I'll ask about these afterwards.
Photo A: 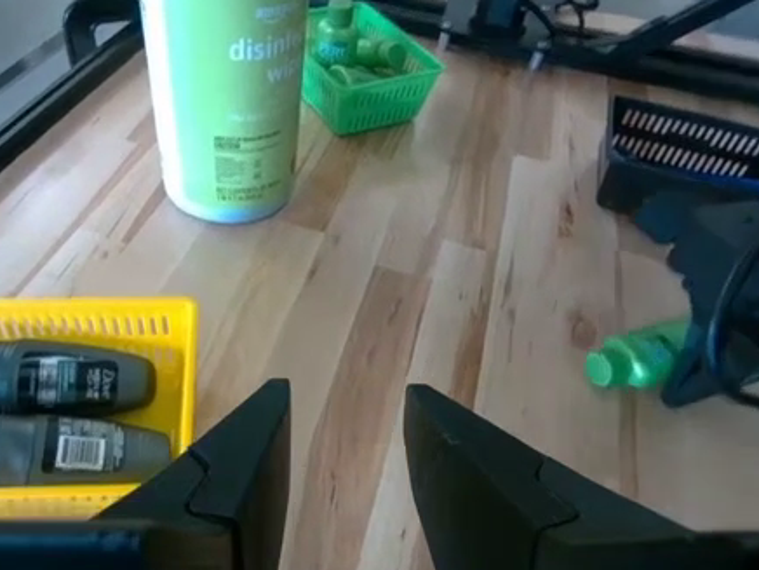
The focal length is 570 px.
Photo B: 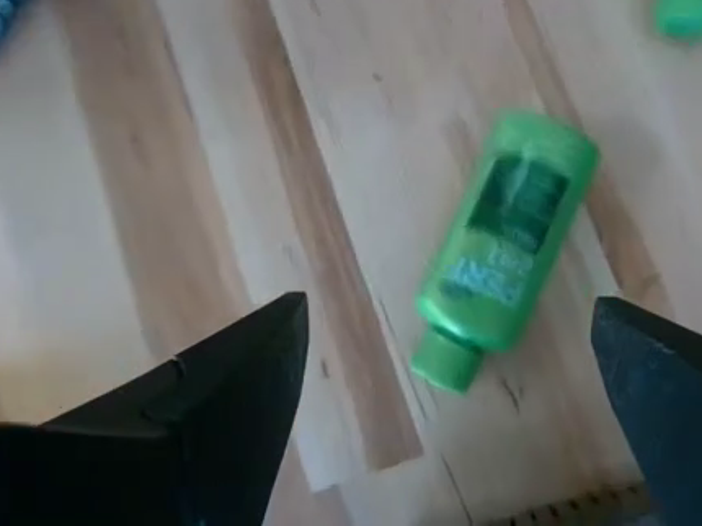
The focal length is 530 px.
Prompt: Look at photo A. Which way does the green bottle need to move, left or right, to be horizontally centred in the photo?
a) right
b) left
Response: b) left

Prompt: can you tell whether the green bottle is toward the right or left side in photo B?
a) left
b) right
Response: b) right

